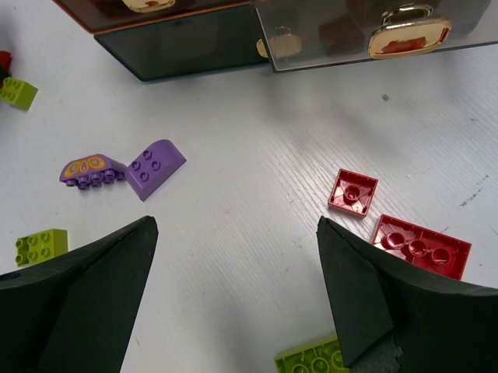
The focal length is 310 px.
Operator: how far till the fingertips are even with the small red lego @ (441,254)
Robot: Roughly 2.5 centimetres.
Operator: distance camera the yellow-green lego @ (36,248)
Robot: Roughly 31.8 centimetres.
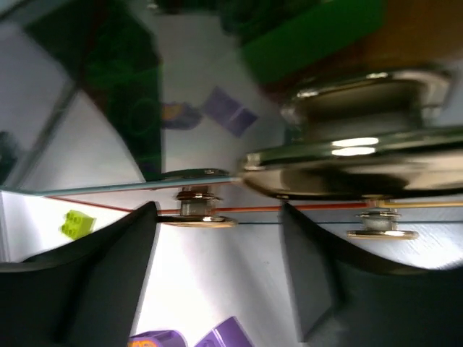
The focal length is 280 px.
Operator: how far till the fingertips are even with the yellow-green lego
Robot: Roughly 9.0 centimetres.
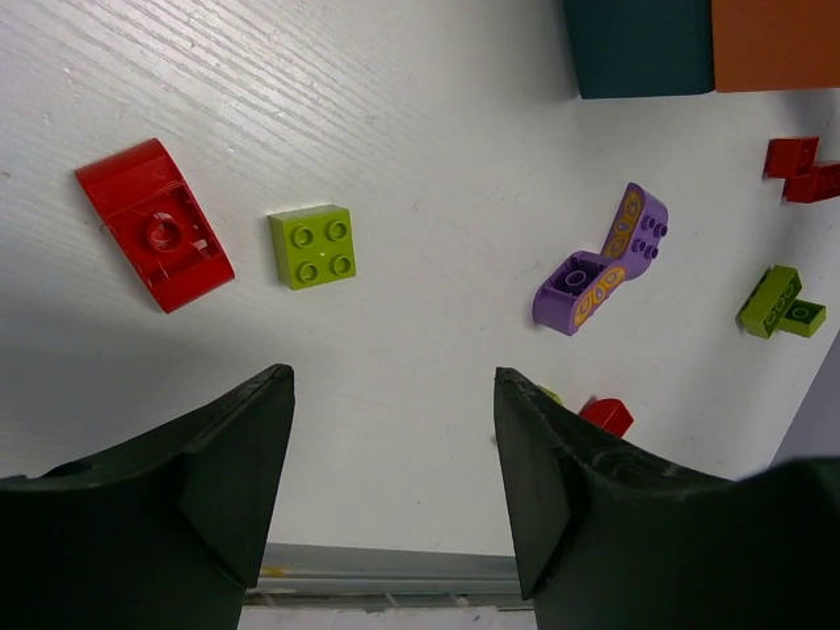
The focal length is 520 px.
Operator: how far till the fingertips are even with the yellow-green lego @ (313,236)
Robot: Roughly 8.7 centimetres.
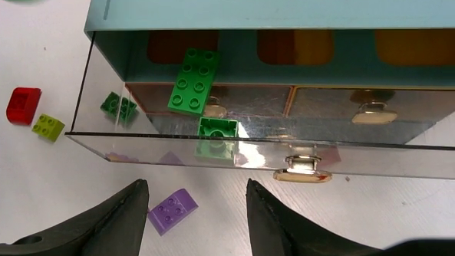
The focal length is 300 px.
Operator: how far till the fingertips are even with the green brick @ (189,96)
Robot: Roughly 12.8 centimetres.
